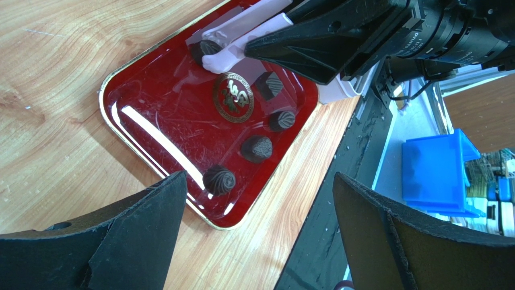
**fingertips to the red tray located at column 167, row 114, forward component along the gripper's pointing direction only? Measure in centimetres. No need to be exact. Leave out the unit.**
9

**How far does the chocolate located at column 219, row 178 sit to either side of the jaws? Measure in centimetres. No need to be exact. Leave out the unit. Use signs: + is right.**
-4

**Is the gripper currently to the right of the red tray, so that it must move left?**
yes

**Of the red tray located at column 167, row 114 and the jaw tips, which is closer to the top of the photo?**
the red tray located at column 167, row 114

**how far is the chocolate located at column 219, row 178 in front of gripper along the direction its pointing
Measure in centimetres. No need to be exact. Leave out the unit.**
5

